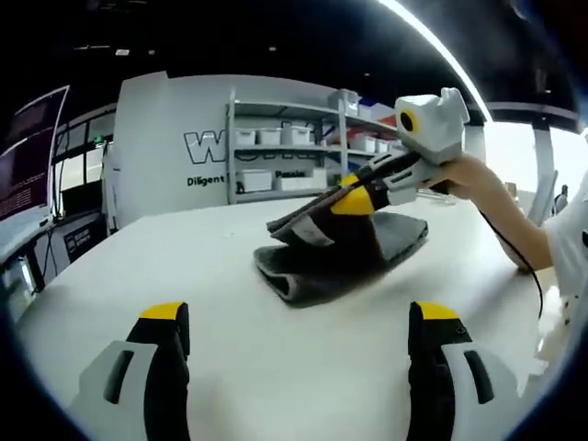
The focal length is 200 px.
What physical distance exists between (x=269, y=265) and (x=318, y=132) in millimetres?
3161

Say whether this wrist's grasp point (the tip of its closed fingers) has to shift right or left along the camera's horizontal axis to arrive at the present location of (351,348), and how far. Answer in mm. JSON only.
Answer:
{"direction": "right", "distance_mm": 50}

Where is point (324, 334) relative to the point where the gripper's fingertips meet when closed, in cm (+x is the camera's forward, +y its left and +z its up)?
(3.6, -2.9, -5.9)

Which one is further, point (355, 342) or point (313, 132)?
point (313, 132)

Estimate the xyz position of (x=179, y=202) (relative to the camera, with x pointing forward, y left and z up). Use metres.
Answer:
(2.323, 1.619, 0.232)

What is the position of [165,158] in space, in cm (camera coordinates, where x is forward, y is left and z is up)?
(210.7, 178.3, 82.6)

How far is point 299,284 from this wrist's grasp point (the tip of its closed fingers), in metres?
0.091

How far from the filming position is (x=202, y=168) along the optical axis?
7.852 feet

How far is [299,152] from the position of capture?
2929 mm

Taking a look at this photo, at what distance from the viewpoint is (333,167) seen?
10.524 ft

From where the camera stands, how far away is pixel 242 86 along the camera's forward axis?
93.86 inches

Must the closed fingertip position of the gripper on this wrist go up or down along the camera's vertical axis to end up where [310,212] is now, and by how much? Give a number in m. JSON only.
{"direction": "up", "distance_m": 0.059}

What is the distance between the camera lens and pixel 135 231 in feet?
1.831

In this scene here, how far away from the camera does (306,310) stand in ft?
0.660

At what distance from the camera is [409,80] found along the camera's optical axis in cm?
242.8

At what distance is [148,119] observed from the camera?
1820mm

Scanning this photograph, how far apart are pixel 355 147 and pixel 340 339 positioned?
3.285m

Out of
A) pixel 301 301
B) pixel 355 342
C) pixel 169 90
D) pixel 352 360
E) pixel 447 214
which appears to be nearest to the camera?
pixel 352 360

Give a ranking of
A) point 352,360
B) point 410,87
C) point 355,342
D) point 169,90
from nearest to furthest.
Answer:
point 352,360 → point 355,342 → point 169,90 → point 410,87

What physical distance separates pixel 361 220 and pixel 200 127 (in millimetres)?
2796

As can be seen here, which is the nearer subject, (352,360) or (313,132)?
(352,360)

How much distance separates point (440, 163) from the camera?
167 millimetres

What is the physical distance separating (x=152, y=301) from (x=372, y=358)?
0.873ft

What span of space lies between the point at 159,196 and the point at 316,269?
2.710m

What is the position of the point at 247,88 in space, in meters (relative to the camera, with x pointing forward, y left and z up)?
(2.430, 0.764, 2.006)

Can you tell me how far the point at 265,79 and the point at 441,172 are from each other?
3.282 metres

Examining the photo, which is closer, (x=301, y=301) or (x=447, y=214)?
(x=301, y=301)
